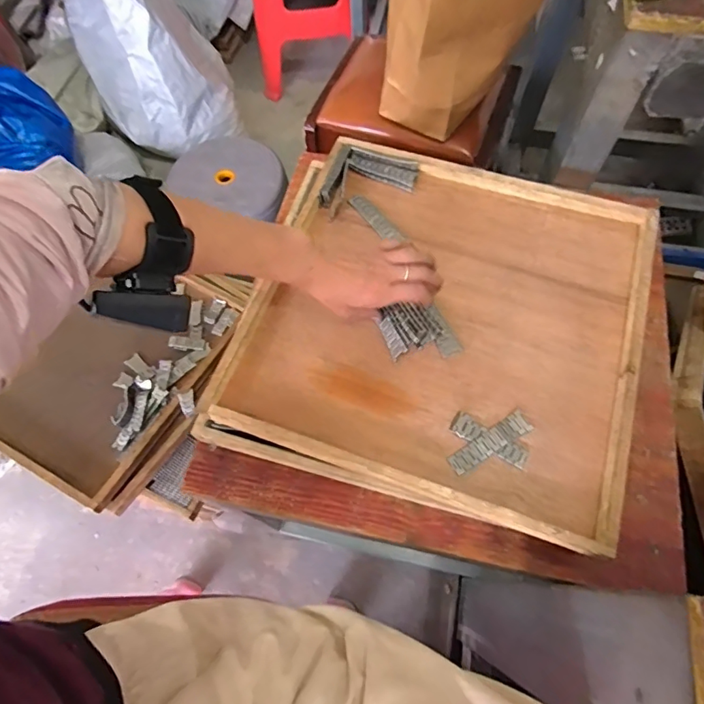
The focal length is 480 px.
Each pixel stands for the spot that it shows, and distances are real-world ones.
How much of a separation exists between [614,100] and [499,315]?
280 mm

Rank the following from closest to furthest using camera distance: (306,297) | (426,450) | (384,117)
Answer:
(426,450), (306,297), (384,117)

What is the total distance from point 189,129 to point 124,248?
115.6cm

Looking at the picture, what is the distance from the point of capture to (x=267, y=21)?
1.355 m

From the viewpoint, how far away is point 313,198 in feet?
1.915

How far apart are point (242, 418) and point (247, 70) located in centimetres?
166.1

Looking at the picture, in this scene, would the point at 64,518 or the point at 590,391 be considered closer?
the point at 590,391

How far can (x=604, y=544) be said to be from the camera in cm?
41.1

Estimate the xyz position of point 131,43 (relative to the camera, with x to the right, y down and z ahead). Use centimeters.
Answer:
(-54.2, -75.8, 117.3)

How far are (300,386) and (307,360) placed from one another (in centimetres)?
3.1

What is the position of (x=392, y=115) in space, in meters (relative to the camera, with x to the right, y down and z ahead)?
(0.069, -0.408, 0.824)

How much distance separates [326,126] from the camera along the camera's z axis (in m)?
0.893

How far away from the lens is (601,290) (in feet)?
1.801

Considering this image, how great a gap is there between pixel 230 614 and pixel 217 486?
12.2 cm

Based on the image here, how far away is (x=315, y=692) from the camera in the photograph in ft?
1.217

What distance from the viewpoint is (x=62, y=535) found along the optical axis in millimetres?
967

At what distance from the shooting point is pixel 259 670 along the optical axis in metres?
0.391

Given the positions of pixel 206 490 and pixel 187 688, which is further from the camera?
pixel 206 490

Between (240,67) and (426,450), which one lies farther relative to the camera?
(240,67)

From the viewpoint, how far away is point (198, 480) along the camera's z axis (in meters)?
0.501

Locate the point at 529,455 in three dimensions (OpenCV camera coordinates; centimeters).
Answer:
(17.2, 10.0, 46.0)

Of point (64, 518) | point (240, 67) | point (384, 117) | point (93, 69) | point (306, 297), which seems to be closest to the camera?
point (306, 297)

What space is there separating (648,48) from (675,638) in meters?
0.535
